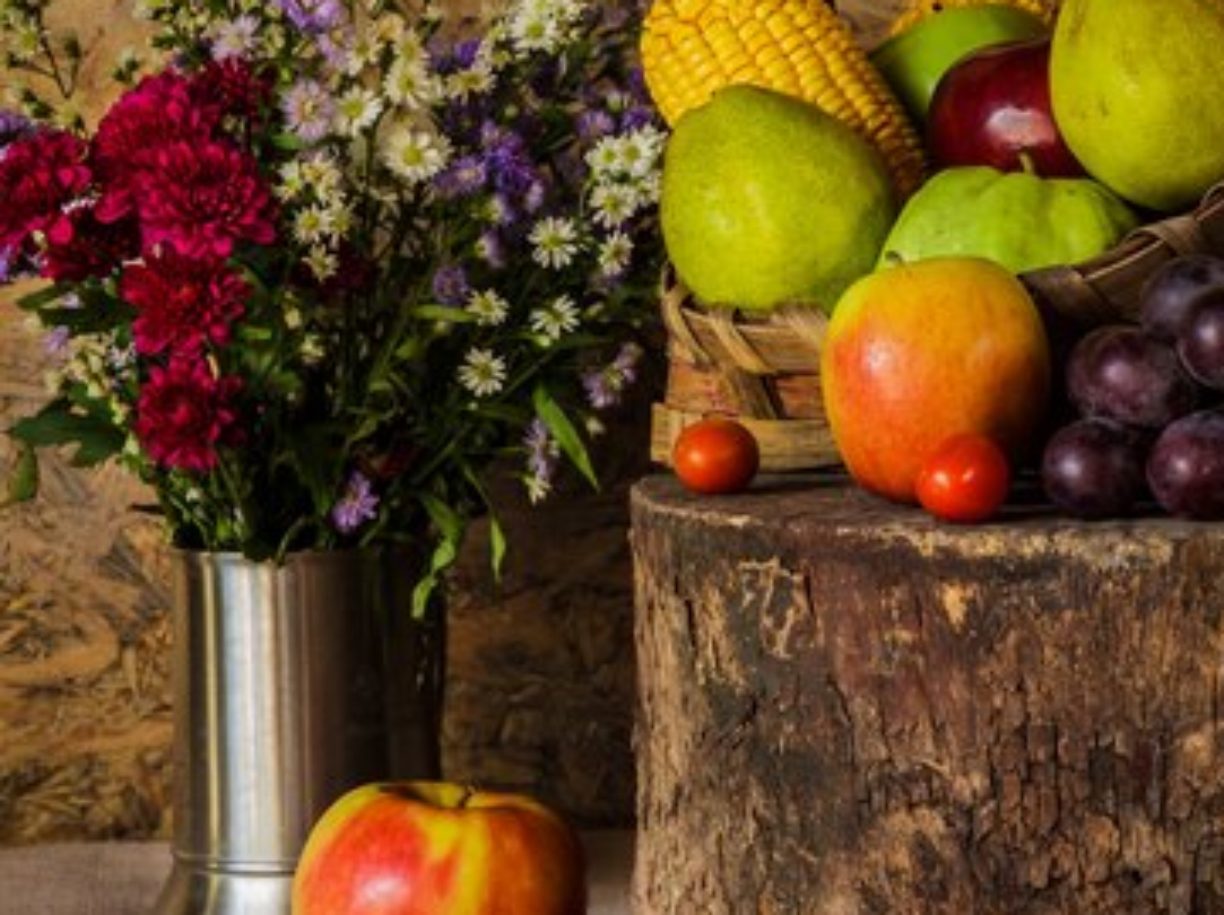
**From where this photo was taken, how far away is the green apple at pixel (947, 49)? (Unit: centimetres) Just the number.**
136

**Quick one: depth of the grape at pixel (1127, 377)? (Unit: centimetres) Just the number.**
117

